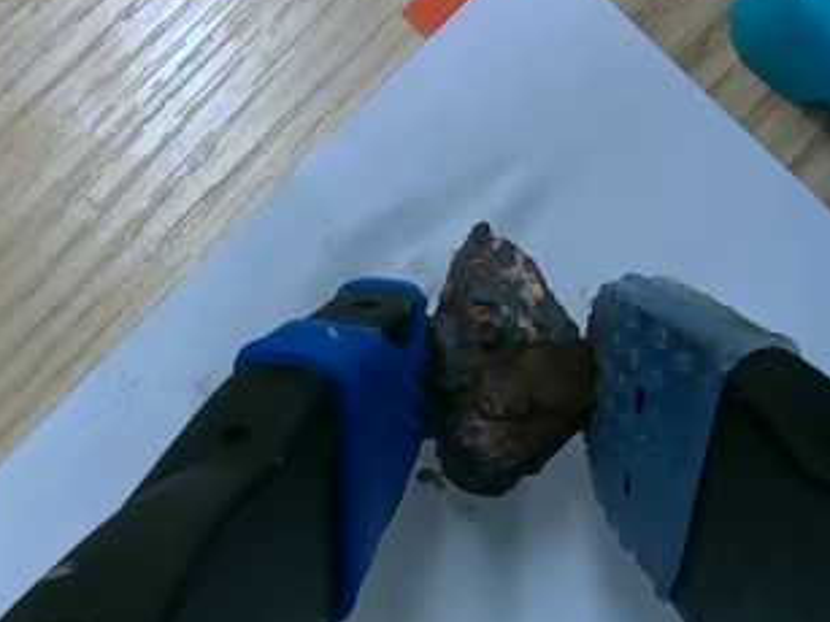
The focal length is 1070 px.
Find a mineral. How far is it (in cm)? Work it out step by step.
Pixel: (501, 355)
Edges: (434, 358), (596, 365)
Apparent size = √((596 − 434)² + (365 − 358)²) = 162 px
True size ≈ 2.0 cm
Depth = focal length × true size ÷ apparent size = 1070 × 2.0 ÷ 162 = 13.2 cm
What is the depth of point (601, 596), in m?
0.128
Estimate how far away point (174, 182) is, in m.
0.134
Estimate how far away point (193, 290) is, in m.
0.131
